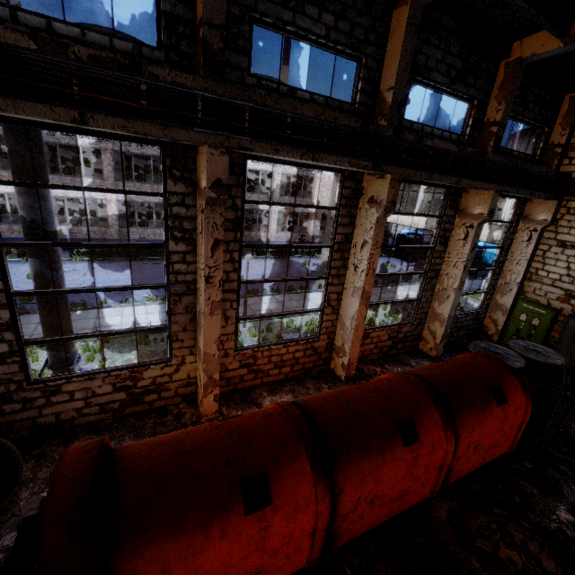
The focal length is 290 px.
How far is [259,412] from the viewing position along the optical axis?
16.9 feet

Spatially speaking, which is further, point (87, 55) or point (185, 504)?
point (87, 55)

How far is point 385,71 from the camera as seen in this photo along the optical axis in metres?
7.12

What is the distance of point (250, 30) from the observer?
5.77 meters

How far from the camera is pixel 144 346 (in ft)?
36.4

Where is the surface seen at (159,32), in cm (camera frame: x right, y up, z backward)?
(-230, 459, -518)

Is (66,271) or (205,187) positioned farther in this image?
(66,271)

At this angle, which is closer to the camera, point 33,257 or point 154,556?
point 154,556

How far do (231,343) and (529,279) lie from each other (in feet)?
42.4

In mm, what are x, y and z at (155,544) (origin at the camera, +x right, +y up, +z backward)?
(-1557, -3044, -3400)

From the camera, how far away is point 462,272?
10273mm

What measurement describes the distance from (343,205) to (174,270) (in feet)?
15.8

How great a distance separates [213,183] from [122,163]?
2001 inches

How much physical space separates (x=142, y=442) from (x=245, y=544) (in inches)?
80.6

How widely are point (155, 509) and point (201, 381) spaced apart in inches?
147

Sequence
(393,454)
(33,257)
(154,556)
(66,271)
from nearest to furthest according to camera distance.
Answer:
1. (154,556)
2. (393,454)
3. (33,257)
4. (66,271)

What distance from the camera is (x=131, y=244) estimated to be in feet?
20.0

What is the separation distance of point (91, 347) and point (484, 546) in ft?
39.1

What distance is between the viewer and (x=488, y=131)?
9.23m

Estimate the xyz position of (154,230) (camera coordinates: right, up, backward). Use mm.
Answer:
(-11058, 4728, -23828)

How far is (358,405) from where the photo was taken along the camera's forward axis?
545 cm

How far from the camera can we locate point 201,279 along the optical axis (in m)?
6.41

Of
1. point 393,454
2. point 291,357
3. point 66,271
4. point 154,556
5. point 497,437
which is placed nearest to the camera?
point 154,556
